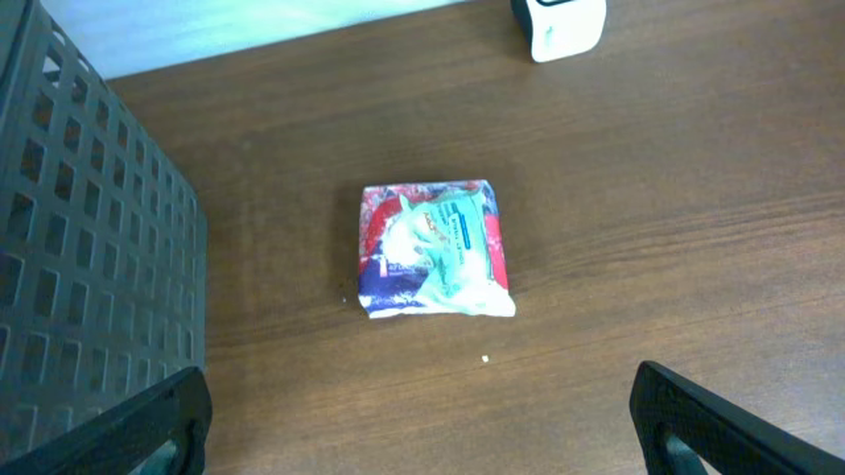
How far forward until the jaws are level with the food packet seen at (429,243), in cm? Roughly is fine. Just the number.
27
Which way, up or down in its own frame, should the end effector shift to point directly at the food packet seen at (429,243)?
down
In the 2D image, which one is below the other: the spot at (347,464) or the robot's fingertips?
the spot at (347,464)
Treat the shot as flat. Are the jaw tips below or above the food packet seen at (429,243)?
below
